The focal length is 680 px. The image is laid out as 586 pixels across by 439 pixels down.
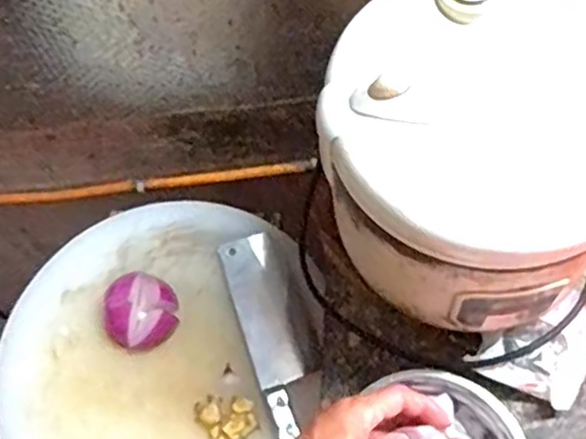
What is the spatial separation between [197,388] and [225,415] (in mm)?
41

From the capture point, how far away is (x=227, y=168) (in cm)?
92.2

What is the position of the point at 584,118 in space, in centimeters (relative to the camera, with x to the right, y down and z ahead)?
(21.7, -7.5, 48.9)

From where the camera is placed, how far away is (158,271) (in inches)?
30.52

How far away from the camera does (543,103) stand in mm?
491

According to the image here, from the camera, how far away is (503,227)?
459 mm

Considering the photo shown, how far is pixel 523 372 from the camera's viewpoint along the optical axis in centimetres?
59.6

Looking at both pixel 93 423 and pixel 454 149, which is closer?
pixel 454 149

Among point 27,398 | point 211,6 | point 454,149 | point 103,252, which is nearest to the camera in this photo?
point 454,149

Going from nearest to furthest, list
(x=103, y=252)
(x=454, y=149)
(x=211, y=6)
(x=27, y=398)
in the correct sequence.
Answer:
(x=454, y=149) < (x=211, y=6) < (x=27, y=398) < (x=103, y=252)

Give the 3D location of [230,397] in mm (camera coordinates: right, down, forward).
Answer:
(-64, 185, 720)

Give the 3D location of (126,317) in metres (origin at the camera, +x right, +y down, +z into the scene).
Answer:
(-0.175, 0.102, 0.728)

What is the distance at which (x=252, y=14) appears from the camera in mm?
660

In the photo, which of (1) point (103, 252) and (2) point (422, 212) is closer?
(2) point (422, 212)

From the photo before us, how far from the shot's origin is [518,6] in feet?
1.667

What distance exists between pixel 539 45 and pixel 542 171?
103 mm

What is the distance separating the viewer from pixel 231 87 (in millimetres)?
764

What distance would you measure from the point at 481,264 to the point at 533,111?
12.1 centimetres

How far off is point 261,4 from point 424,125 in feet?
0.854

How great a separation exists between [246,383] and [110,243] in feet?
0.742

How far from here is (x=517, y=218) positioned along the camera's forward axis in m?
0.460

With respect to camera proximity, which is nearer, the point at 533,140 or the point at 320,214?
the point at 533,140

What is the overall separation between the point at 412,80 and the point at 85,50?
1.230 feet
